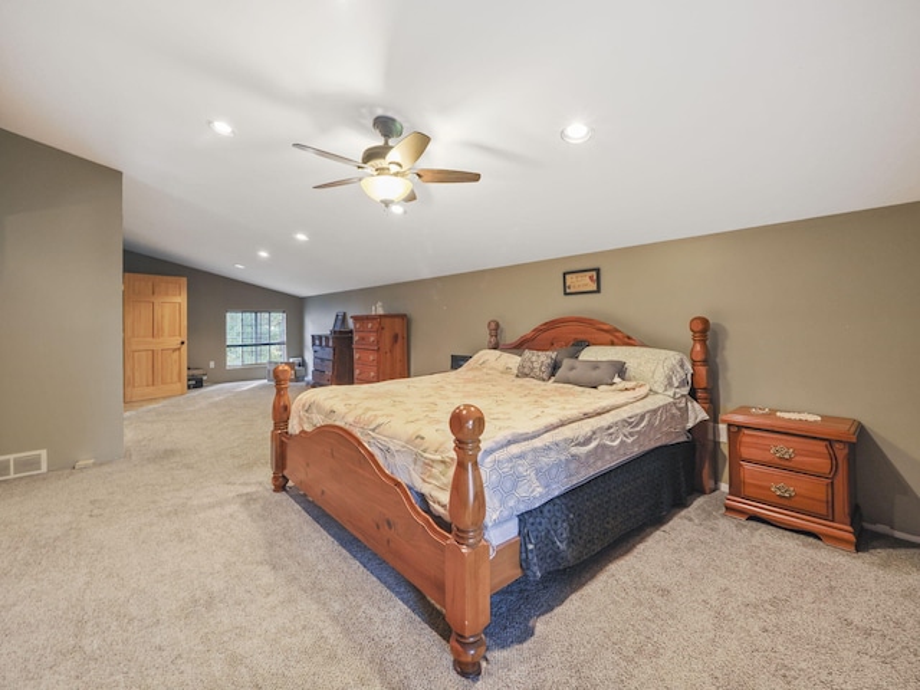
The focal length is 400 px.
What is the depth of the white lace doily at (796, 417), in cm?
241.8
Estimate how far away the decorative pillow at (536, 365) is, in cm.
345.7
